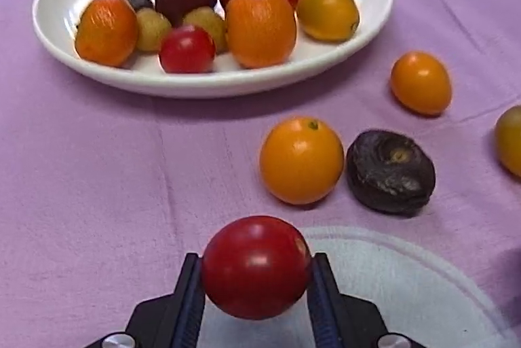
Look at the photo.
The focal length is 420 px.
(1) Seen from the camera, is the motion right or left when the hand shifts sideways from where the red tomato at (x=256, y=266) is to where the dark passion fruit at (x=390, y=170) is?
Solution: Right.
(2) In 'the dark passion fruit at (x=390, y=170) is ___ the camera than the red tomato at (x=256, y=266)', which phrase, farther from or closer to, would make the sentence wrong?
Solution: Closer to.
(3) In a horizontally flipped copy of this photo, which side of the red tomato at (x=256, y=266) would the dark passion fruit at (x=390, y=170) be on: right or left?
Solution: Left.
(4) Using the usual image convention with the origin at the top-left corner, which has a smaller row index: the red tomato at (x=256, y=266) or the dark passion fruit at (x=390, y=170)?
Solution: The dark passion fruit.
